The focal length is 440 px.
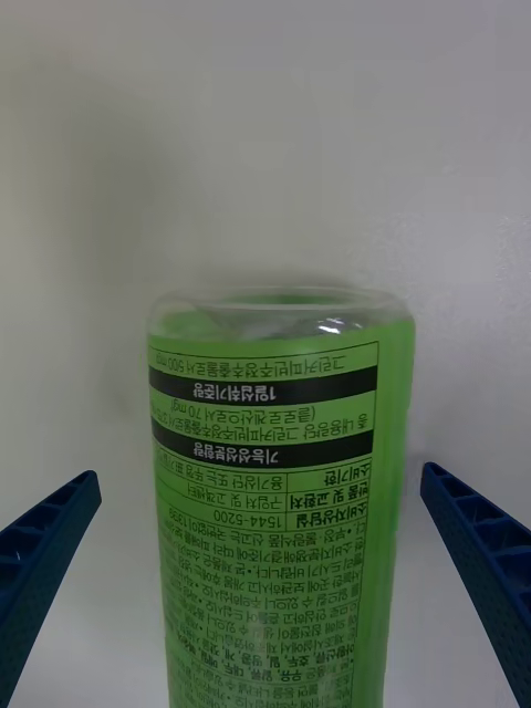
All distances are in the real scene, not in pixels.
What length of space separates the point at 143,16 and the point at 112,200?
52 millimetres

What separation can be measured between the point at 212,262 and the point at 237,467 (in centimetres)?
7.4

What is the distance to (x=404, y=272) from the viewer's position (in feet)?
0.427

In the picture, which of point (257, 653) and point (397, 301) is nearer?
point (257, 653)

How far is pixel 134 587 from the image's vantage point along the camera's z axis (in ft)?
0.549

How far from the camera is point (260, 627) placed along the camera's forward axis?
92 mm

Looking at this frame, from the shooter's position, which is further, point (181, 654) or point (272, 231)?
point (272, 231)

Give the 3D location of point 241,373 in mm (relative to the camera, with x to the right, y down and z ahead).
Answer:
(-4, 3, 79)

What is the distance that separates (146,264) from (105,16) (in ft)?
0.235

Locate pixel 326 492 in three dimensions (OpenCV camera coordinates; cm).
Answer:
(1.2, 2.7, 8.5)

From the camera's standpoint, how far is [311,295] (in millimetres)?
134

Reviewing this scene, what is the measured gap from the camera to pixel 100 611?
17.2 cm

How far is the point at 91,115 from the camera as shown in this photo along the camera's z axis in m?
0.132

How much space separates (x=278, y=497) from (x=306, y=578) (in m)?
0.020

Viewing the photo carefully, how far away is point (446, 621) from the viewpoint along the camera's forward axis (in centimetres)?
15.3

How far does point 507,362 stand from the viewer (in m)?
0.131

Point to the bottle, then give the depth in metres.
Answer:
(277, 487), 0.084 metres

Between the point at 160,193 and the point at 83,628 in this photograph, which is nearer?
the point at 160,193
